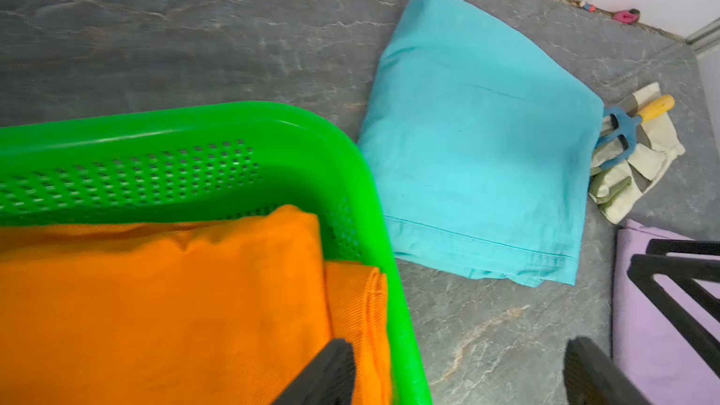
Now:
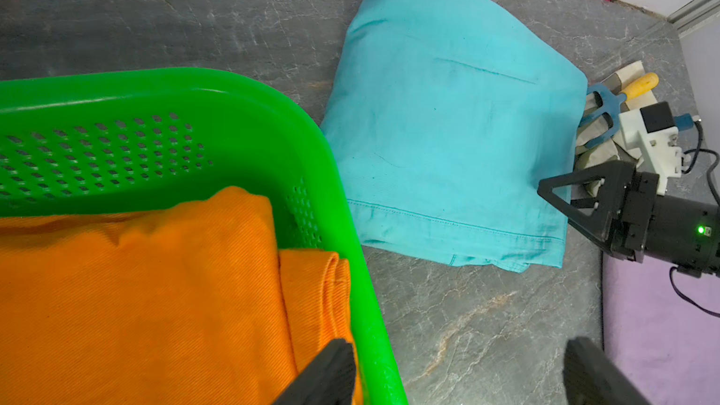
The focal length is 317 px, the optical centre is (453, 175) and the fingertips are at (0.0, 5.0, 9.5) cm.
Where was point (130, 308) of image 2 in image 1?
[196, 307]
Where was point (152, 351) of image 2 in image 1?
[212, 345]
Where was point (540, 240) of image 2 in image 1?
[555, 258]
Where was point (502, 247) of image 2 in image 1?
[518, 263]
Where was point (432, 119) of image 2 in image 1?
[456, 140]
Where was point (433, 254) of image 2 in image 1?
[454, 267]
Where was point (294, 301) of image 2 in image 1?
[339, 309]
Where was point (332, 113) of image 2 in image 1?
[367, 134]
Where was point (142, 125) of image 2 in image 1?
[213, 149]
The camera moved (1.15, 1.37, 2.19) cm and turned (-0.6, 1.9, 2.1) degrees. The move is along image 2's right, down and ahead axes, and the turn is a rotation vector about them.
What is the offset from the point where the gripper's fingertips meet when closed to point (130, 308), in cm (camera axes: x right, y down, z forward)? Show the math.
Match in image 1: (196, 307)
Lens distortion: small
Corrected for the turn = (196, 307) rotated by (0.6, -1.9, -2.1) degrees = (184, 316)
Shift in x = 184 - 130 = 54 px
Pixels from centre = 184 - 453 = -269 px
Depth = (focal length * move right - pixels from centre * move ahead) / shift = (317 * 1.15 - (-269) * 2.19) / 54 = (364.55 - (-589.11)) / 54 = 953.66 / 54 = 17.7 cm
Right of the camera ~ -18.1 cm
Down from the camera ~ 7.0 cm
From the fingertips = (right, down, depth) - fingertips = (-18.1, 7.0, 17.7) - (0.0, 5.0, 9.5) = (-18.1, 2.0, 8.2) cm
Between the fingers? no
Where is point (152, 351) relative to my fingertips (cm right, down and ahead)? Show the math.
Match in image 1: (212, 345)
Lens distortion: small
Corrected for the turn = (212, 345) rotated by (0.6, -1.9, -2.1) degrees = (203, 354)
Shift in x = 203 - 152 = 51 px
Pixels from centre = 203 - 453 = -250 px
Depth = (focal length * move right - pixels from centre * move ahead) / shift = (317 * 1.15 - (-250) * 2.19) / 51 = (364.55 - (-547.5)) / 51 = 912.05 / 51 = 17.9 cm
Right of the camera ~ -17.1 cm
Down from the camera ~ 9.3 cm
From the fingertips = (right, down, depth) - fingertips = (-17.1, 9.3, 17.9) - (0.0, 5.0, 9.5) = (-17.1, 4.3, 8.4) cm
Between the fingers? no
